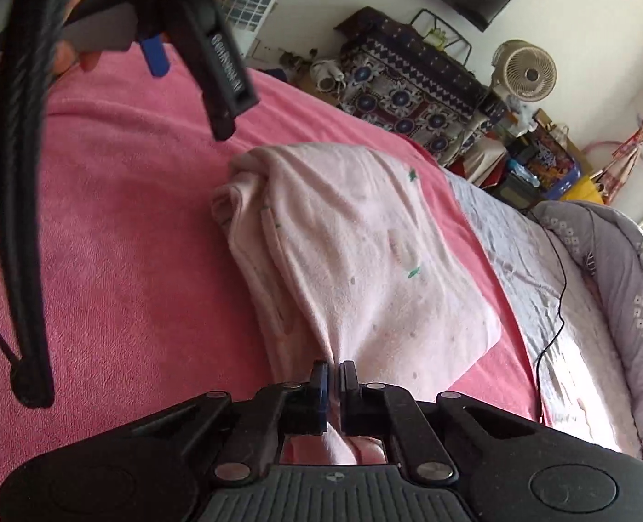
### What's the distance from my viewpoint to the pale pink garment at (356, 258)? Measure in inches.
It's roughly 7.8 inches from the lens.

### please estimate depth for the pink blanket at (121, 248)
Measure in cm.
17.4 centimetres, roughly.

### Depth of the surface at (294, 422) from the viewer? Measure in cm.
Approximately 8.8 centimetres.

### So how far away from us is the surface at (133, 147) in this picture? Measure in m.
The camera is 0.220 metres from the surface at (133, 147).

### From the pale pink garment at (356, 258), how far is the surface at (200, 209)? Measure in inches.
Best guess: 4.3 inches.

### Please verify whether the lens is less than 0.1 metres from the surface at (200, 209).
no

